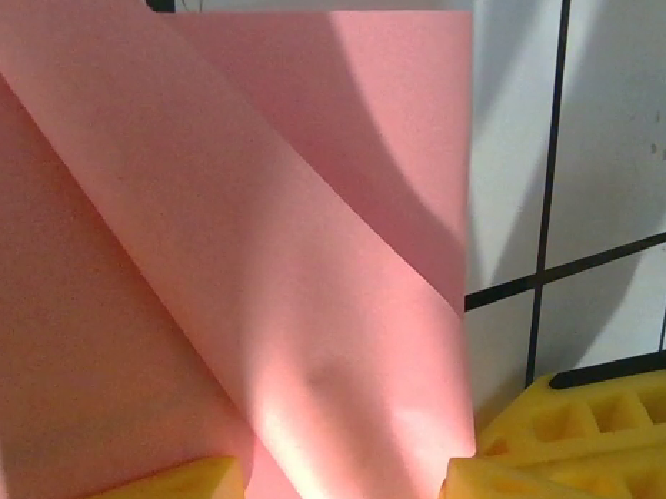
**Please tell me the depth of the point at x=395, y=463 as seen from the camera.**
Close to 9.9 centimeters.

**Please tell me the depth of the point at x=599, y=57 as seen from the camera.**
Close to 14.8 centimeters.

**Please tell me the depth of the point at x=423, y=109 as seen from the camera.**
Close to 10.7 centimeters.

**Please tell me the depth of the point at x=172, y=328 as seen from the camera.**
Close to 8.1 centimeters.

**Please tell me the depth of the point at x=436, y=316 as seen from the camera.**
Close to 9.9 centimeters.

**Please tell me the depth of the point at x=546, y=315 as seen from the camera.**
Close to 15.3 centimeters.

